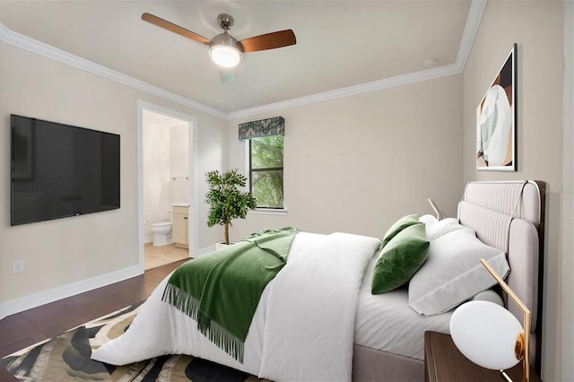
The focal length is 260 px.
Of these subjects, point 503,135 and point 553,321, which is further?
point 503,135

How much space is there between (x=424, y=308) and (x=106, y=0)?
2.97 meters

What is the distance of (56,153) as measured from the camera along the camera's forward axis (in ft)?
9.04

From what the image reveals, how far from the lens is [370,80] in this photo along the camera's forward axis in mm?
3516

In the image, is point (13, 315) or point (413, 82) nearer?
point (13, 315)

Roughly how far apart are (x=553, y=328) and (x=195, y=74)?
148 inches

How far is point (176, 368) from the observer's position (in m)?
1.68

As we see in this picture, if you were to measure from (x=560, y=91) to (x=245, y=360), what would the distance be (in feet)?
6.17

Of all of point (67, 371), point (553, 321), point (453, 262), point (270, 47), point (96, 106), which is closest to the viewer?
point (553, 321)

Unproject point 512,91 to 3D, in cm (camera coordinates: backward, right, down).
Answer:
(-132, 114, -50)

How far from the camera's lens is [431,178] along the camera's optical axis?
3.30 m

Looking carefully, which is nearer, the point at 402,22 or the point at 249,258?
the point at 249,258

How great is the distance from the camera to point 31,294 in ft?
8.57

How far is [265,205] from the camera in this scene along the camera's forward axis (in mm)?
4797

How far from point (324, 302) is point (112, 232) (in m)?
3.07

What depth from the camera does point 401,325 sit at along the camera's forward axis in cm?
123

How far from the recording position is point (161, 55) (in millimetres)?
2824

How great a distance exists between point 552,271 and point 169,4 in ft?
9.32

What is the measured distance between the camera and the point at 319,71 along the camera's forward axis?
10.6 ft

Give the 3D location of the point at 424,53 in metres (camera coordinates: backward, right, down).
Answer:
(-2.81, 1.48, -1.48)

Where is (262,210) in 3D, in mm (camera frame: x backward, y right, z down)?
(-4684, -441, 345)

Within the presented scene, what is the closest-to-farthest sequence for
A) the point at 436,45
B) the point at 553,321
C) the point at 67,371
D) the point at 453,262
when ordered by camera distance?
the point at 553,321, the point at 453,262, the point at 67,371, the point at 436,45

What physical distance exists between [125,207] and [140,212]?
21 centimetres
